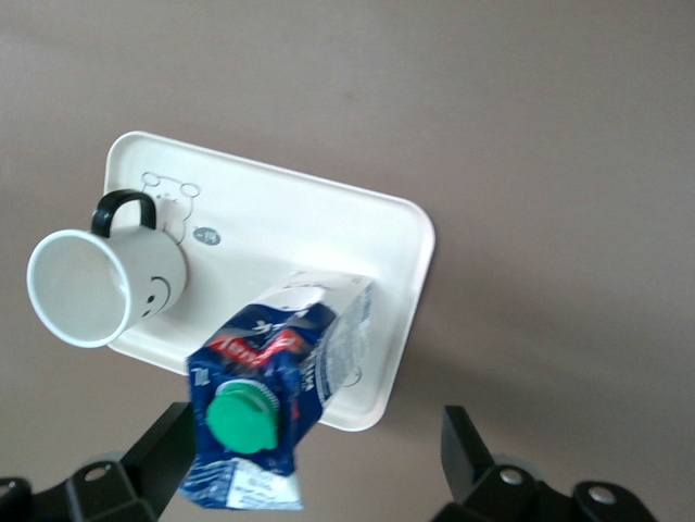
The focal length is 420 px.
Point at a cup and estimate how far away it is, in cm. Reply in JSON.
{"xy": [98, 282], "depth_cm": 39.4}
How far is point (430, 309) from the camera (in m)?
0.36
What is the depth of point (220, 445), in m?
0.20
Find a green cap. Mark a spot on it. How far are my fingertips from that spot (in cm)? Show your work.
Where the fingertips would meet: at (322, 415), depth ≈ 16.4 cm
Green cap: at (242, 413), depth ≈ 18.8 cm
Forward = object depth - fingertip depth = 18.8 - 16.4 = 2.4 cm
Right of the fingertips ≈ -3.8 cm
Down from the fingertips ≈ 0.8 cm
Straight-line distance = √(forward² + right² + down²) = √(2.4² + (-3.8)² + 0.8²) = 4.6 cm
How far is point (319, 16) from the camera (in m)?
0.34
